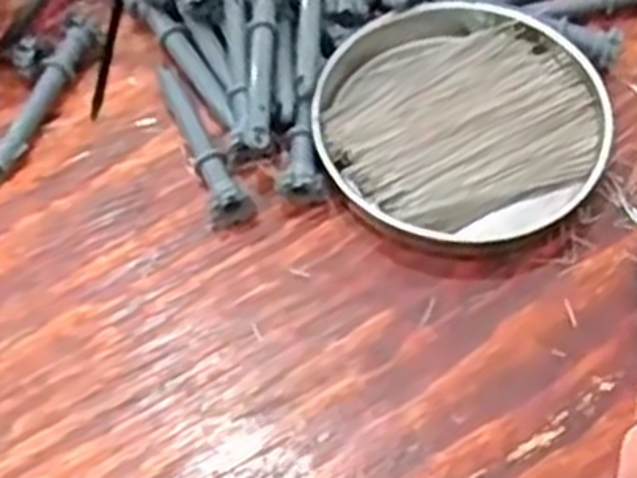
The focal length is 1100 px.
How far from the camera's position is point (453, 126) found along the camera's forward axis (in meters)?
0.501

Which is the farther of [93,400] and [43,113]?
[43,113]

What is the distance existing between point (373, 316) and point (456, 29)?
0.169 meters

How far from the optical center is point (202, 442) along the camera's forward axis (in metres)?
0.442

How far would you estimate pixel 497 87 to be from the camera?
51.1cm

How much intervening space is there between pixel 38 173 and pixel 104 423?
13.1 cm

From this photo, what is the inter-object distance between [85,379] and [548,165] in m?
0.220

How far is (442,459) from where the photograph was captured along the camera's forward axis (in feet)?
1.413

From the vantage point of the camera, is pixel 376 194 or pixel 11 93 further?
pixel 11 93

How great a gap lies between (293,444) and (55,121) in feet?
0.646

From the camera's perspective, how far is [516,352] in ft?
1.488

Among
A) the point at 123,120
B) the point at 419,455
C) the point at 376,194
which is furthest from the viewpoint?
the point at 123,120

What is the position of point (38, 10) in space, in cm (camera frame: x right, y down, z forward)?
(-13.2, -10.8, 53.4)

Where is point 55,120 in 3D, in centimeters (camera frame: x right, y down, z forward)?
(-12.2, -5.6, 52.8)

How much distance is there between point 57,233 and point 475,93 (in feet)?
0.654

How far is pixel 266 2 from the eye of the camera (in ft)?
1.711

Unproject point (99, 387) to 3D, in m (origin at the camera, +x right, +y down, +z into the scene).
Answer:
(-0.088, 0.060, 0.454)

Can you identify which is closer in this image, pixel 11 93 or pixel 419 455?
pixel 419 455

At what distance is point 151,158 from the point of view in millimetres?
518

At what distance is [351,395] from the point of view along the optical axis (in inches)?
17.69

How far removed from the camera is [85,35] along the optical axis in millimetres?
538

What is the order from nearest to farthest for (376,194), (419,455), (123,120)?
(419,455) < (376,194) < (123,120)

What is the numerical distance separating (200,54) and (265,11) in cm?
3.9
